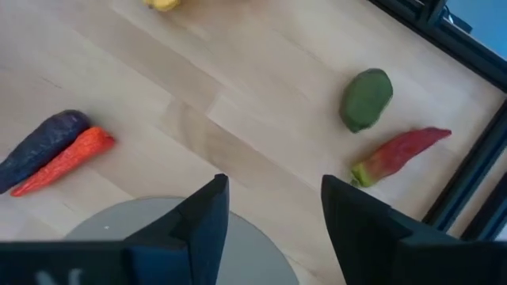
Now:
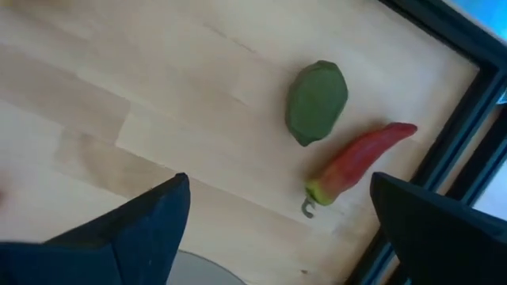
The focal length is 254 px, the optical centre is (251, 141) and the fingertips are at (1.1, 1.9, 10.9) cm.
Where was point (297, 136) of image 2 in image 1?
[348, 124]
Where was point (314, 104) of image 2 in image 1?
[365, 97]
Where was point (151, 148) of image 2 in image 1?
[232, 122]
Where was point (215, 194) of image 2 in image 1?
[275, 169]
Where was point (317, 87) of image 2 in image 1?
[368, 83]
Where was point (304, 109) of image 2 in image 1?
[357, 101]
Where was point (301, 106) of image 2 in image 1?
[354, 98]
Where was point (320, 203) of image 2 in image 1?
[363, 184]
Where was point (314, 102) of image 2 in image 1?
[365, 96]
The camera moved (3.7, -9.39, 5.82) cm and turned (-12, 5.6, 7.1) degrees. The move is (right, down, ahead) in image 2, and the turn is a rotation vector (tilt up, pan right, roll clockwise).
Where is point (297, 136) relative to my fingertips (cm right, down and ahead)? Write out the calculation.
In image 1: (348, 124)
Lens distortion: small
Without the rotation = (348, 124) rotated by (12, -5.6, -7.1) degrees = (318, 60)
Shift in y = 60 − 136 = -76 px
Pixels from centre = 60 − 141 = -81 px
Depth = (focal length × move down − pixels from centre × move ahead) ÷ shift = (254 × (-9.39) − (-81) × 5.82) ÷ (-76) = (-2385.06 − (-471.42)) ÷ (-76) = -1913.64 ÷ (-76) = 25.2 cm
Right of the camera = (x − centre x) × depth ÷ focal length = (297 − 251) × 25.2 ÷ 254 = 4.6 cm
Down from the camera = (y − centre y) × depth ÷ focal length = (136 − 141) × 25.2 ÷ 254 = -0.5 cm
From the fingertips = (right, down, depth) − fingertips = (4.6, -0.5, 25.2) − (1.1, 1.9, 10.9) = (3.5, -2.4, 14.3) cm
Between the fingers? no
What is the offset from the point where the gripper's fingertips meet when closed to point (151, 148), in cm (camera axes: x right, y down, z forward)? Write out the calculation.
In image 1: (232, 122)
Lens distortion: small
Without the rotation = (232, 122) rotated by (12, -5.6, -7.1) degrees = (200, 71)
Shift in y = 71 − 148 = -77 px
Pixels from centre = 71 − 141 = -70 px
Depth = (focal length × move down − pixels from centre × move ahead) ÷ shift = (254 × (-9.39) − (-70) × 5.82) ÷ (-77) = (-2385.06 − (-407.4)) ÷ (-77) = -1977.66 ÷ (-77) = 25.7 cm
Right of the camera = (x − centre x) × depth ÷ focal length = (151 − 251) × 25.7 ÷ 254 = -10.1 cm
Down from the camera = (y − centre y) × depth ÷ focal length = (148 − 141) × 25.7 ÷ 254 = 0.7 cm
From the fingertips = (right, down, depth) − fingertips = (-10.1, 0.7, 25.7) − (1.1, 1.9, 10.9) = (-11.2, -1.2, 14.8) cm
Between the fingers? no
